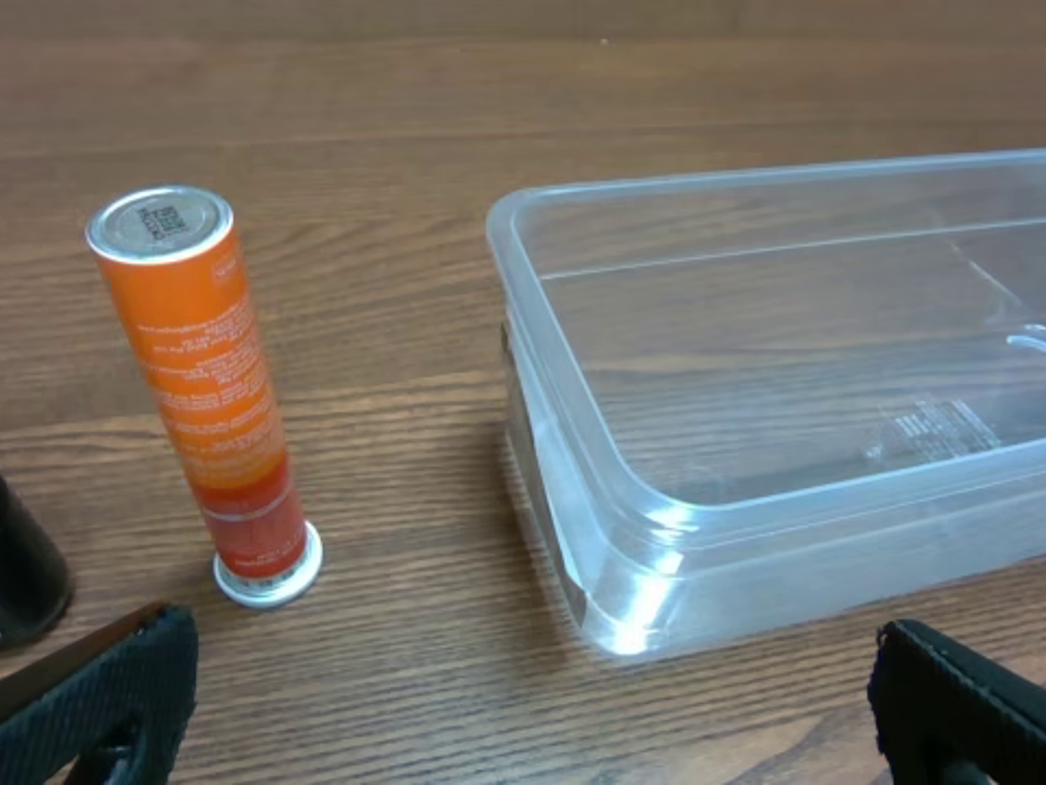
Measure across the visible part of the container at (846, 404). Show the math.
True size ≈ 16.0 cm
Edge pixels: (854, 165), (891, 595)
Size in pixels = √((891 - 854)² + (595 - 165)²) = 432 px
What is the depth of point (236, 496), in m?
0.189
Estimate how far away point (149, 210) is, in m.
0.142
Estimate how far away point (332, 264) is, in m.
0.350
